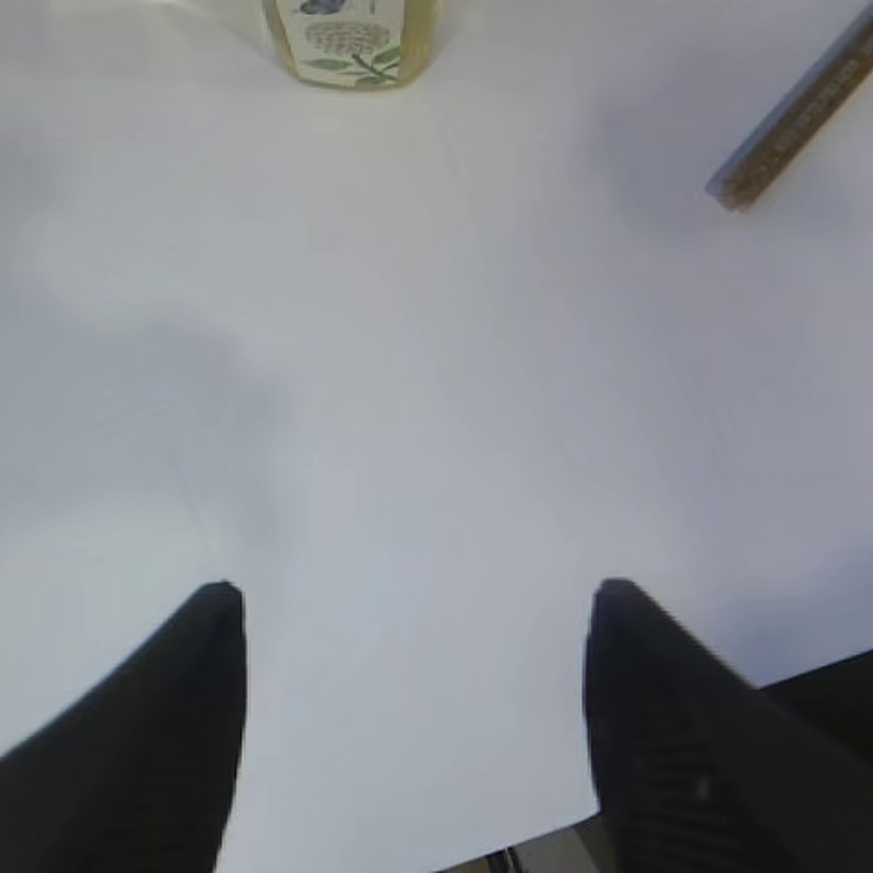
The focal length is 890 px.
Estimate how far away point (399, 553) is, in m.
0.34
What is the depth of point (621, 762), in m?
0.11
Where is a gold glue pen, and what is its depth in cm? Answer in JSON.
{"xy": [819, 100], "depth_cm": 33.3}
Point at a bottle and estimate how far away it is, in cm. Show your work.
Position in the image: (351, 37)
Edges: (275, 46), (431, 46)
Apparent size = 431 - 275 = 156 px
Actual size: about 5.5 cm
Depth = focal length * actual size / apparent size = 890 * 5.5 / 156 = 31.4 cm
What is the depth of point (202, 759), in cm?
9.7
